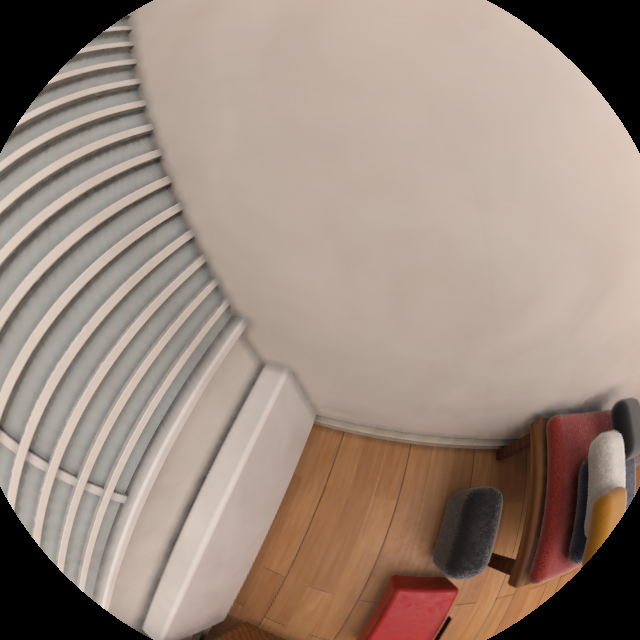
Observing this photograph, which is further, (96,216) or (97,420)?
(97,420)

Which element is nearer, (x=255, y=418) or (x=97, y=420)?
(x=97, y=420)

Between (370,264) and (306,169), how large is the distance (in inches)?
8.08

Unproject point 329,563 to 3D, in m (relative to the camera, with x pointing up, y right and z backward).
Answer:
(-1.202, 0.047, -0.582)

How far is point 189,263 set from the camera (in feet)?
1.623

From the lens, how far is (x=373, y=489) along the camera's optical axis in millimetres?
857

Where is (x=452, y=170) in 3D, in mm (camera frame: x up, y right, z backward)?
(213, 189, -217)

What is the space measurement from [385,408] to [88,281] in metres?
1.017

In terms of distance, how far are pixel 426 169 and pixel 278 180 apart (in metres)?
0.242

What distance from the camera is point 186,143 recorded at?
286mm

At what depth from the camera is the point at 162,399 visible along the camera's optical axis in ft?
1.429

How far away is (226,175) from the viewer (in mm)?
333

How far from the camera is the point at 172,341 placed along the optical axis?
47.0 centimetres

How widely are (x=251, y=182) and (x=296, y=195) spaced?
9.5 cm

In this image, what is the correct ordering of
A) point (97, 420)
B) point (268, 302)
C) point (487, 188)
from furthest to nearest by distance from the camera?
point (268, 302) > point (97, 420) > point (487, 188)

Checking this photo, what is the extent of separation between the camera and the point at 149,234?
1.204 ft

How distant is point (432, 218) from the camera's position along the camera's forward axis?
284mm

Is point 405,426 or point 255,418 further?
point 405,426

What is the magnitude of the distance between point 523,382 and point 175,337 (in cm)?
101.4

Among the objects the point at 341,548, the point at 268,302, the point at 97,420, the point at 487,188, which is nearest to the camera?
the point at 487,188

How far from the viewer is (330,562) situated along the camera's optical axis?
586mm

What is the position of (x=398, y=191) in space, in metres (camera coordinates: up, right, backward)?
(0.194, 0.119, -0.274)

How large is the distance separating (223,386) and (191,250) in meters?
0.459
